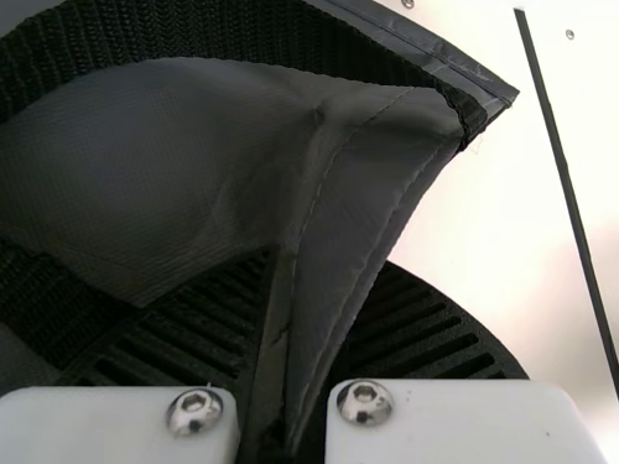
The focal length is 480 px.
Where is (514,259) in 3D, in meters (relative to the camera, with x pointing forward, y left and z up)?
(0.445, -0.194, -0.026)

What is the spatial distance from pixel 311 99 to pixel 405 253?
0.162 metres

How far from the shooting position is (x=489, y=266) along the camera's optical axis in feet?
1.407

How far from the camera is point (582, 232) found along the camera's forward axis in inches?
19.59

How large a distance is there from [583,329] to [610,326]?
4.5cm

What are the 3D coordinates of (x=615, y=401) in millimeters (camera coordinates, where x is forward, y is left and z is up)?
(465, -307, -170)

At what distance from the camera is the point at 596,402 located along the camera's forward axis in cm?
45.3

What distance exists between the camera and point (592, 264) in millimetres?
494

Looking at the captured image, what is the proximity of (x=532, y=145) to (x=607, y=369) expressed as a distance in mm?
241

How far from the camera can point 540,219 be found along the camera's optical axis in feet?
1.551

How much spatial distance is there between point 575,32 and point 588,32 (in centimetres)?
3.2

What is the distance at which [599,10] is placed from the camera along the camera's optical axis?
562 mm

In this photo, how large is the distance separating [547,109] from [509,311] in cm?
24.2

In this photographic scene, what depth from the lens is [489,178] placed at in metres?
0.452

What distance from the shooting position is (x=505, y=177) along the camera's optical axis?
1.517 feet

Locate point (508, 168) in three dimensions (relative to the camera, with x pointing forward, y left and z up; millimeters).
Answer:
(467, -198, 63)

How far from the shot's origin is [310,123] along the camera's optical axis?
284 millimetres
